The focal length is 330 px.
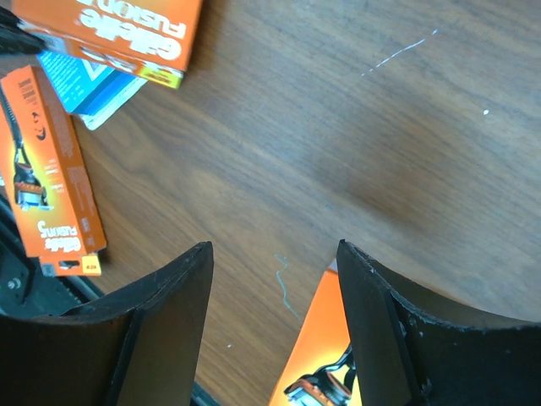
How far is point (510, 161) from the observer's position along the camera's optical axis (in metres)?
0.182

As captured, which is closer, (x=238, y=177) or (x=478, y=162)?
(x=478, y=162)

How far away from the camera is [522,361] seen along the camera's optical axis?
0.138 feet

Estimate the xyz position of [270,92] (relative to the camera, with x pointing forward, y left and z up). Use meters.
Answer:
(0.229, 0.004, 0.080)

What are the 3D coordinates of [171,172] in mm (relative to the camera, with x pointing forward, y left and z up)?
(281, 90, 31)

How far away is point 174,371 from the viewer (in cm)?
9.4

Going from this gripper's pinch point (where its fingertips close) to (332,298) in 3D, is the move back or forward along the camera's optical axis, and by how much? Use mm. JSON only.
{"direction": "forward", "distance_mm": 71}

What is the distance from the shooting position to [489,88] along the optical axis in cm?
17.8

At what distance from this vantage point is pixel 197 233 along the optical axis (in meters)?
0.286

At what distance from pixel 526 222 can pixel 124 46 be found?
268mm

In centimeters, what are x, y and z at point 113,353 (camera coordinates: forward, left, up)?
(6.0, 3.0, -2.7)

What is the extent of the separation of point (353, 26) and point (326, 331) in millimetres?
197

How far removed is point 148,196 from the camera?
29.9 cm

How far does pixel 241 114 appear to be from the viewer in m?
0.242

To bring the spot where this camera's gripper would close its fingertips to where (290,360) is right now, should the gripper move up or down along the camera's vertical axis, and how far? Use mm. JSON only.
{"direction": "down", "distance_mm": 97}

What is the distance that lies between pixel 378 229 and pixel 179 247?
0.174m

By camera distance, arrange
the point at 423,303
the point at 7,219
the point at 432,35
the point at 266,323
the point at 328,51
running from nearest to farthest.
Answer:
the point at 423,303 < the point at 432,35 < the point at 328,51 < the point at 266,323 < the point at 7,219

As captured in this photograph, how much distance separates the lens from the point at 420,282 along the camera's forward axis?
0.716 ft

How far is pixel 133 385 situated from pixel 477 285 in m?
0.205

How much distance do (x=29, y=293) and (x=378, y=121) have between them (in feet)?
1.497

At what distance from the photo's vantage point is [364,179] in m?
0.217

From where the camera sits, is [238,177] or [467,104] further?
[238,177]

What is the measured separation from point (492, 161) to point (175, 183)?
229mm

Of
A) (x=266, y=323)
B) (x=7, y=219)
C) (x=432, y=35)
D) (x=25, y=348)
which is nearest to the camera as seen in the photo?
(x=25, y=348)

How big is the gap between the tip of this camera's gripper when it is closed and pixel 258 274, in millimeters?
126

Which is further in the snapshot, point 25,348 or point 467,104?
point 467,104

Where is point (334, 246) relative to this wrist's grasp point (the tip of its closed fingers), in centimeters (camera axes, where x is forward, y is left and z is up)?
(8.8, -4.2, -0.9)
